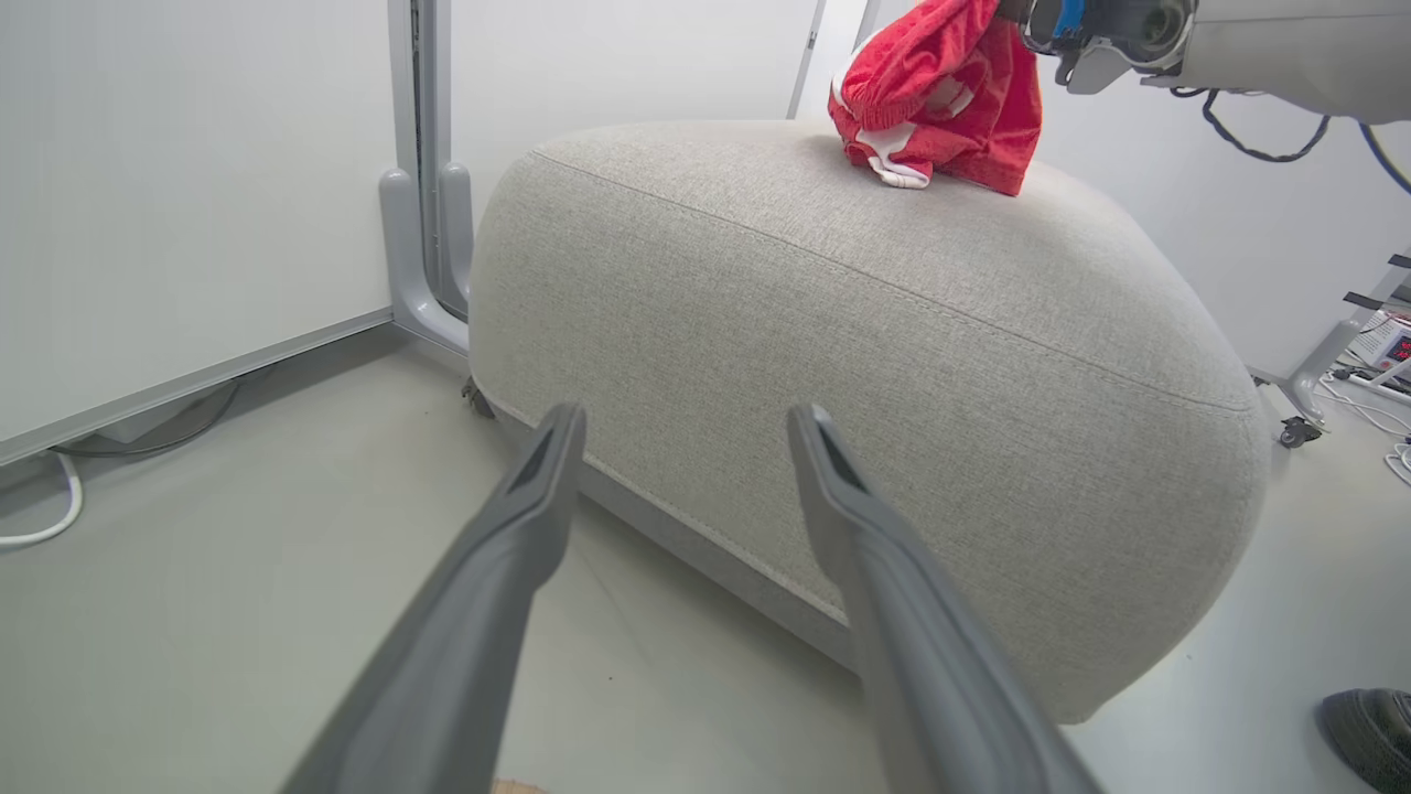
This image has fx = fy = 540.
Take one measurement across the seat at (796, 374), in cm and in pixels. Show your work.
Real span ≈ 52.9 cm
Edge pixels: (473, 287), (1264, 501)
Span in pixels = sqrt((1264 - 473)^2 + (501 - 287)^2) = 819 px
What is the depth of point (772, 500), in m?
0.353
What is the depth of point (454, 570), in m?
0.069
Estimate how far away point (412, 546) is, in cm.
47.5
